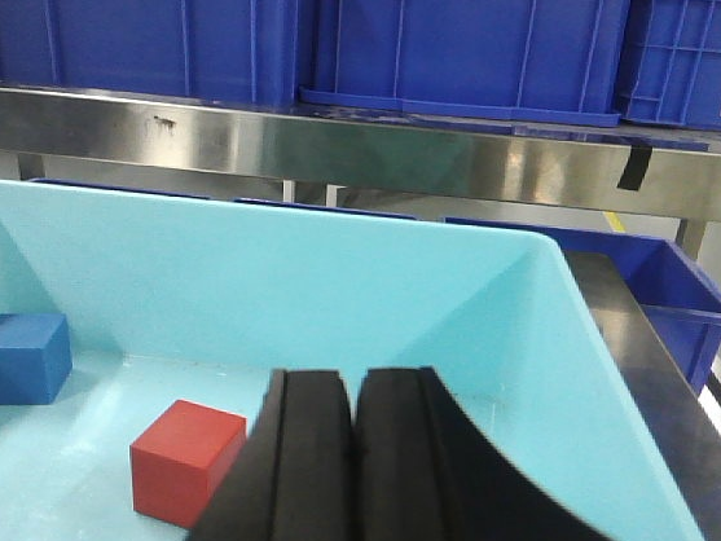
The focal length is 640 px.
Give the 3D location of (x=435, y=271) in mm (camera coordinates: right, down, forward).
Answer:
(40, 0, 344)

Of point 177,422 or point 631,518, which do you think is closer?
point 631,518

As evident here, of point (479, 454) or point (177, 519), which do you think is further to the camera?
point (177, 519)

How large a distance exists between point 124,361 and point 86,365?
0.82 inches

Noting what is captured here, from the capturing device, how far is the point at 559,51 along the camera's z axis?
2.262 ft

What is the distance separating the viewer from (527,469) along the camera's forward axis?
304 mm

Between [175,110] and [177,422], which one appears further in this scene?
[175,110]

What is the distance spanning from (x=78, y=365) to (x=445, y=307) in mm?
211

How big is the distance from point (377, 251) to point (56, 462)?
185 millimetres

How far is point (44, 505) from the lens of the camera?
28.0cm

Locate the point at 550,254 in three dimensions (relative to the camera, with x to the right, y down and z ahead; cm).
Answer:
(9.3, -0.8, 31.5)

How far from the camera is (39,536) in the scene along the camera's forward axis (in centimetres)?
26.6

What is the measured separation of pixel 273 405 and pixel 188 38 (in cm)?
58.1

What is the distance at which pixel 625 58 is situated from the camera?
28.24 inches

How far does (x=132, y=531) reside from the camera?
0.893 feet

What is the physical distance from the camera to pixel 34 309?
37.5 cm

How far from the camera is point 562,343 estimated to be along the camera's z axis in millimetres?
278

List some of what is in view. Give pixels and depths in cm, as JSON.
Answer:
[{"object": "red cube", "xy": [189, 460], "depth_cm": 26.0}]
